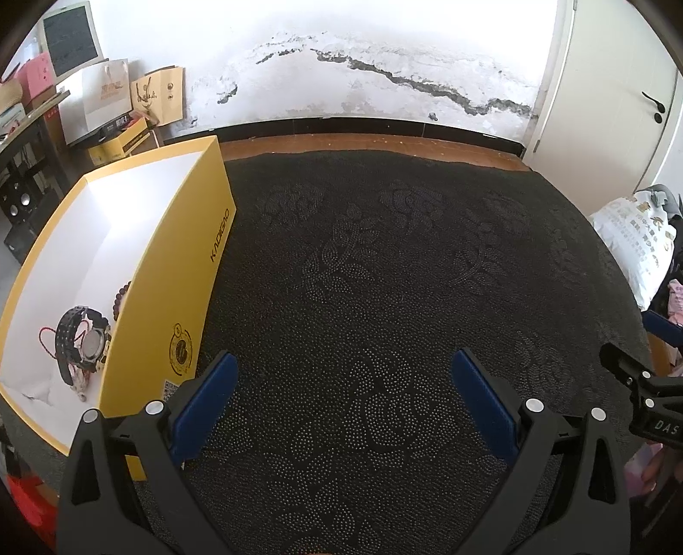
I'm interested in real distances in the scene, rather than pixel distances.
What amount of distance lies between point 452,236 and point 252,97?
1.468 metres

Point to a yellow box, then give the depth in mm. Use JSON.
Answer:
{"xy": [169, 272], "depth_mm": 162}

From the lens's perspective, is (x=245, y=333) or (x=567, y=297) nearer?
(x=245, y=333)

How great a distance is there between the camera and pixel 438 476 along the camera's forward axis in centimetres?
15.3

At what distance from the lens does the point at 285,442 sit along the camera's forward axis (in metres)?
0.170

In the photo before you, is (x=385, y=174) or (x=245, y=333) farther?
(x=385, y=174)

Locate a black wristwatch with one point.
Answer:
[84,341]

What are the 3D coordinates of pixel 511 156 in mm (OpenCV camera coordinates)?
(1236, -878, 1479)

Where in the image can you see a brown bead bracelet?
(118, 299)

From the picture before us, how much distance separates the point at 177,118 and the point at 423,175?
1.482m

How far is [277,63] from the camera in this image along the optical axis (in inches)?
41.07

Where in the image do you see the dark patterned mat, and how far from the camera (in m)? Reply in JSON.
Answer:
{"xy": [384, 276], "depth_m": 0.264}

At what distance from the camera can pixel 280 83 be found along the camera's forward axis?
1.144 meters

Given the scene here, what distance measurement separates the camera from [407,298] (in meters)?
0.250

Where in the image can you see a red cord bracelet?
[46, 341]

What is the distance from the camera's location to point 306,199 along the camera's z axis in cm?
33.3

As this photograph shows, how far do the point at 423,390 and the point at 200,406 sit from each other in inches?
6.96

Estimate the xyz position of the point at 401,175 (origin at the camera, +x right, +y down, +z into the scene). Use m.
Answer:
(0.092, -0.157, 0.378)

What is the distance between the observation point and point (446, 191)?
0.359 meters

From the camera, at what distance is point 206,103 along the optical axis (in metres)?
1.157

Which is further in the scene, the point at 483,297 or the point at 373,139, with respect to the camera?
the point at 373,139

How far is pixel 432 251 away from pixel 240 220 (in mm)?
234
